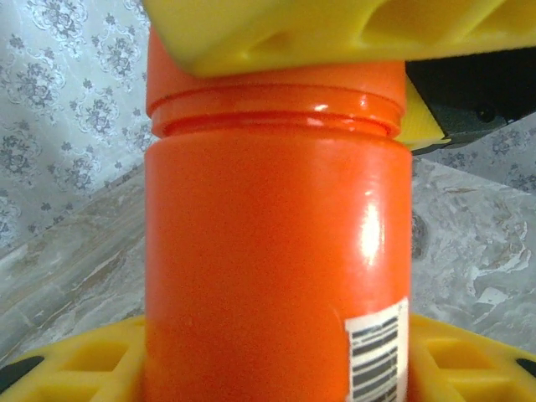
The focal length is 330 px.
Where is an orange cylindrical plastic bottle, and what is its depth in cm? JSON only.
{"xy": [280, 175], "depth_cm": 4.7}
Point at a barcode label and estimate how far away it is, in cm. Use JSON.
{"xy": [378, 334], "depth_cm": 5.3}
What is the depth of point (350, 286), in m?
0.050
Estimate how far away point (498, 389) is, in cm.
5.5
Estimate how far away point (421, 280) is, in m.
0.376
